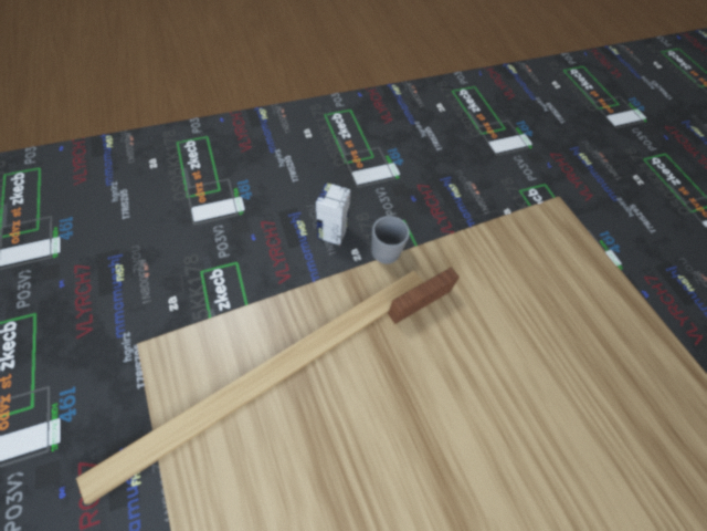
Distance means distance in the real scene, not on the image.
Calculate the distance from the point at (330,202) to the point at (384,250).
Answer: 5.9 centimetres
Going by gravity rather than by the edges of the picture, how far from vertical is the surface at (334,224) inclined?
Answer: 0 deg
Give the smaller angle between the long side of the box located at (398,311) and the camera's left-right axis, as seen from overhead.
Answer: 32 deg
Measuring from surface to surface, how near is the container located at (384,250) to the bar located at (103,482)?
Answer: 1.7 centimetres
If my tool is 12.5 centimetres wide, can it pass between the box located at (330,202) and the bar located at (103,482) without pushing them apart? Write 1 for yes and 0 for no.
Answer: 0
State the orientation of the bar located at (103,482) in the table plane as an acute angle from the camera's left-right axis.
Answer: 35 deg
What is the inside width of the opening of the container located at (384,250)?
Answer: 2.8 centimetres
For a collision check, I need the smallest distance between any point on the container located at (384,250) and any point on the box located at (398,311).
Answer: 3.5 centimetres
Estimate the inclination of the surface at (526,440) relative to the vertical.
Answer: 90 deg
